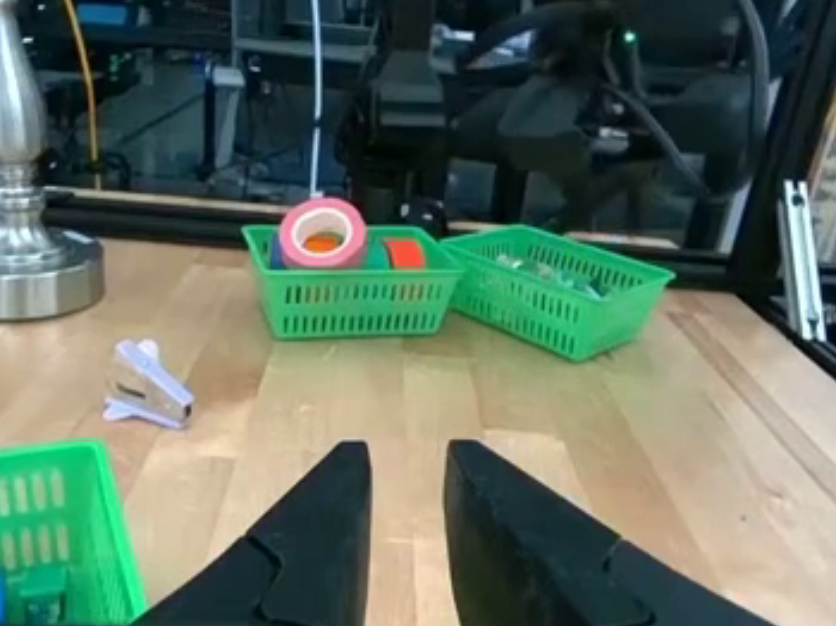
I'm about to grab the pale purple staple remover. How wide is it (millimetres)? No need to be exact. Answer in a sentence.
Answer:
Side to side, the width of the pale purple staple remover is about 44 millimeters.
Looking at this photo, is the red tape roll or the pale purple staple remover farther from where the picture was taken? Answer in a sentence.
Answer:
Of the red tape roll and the pale purple staple remover, the one with the larger depth is the red tape roll.
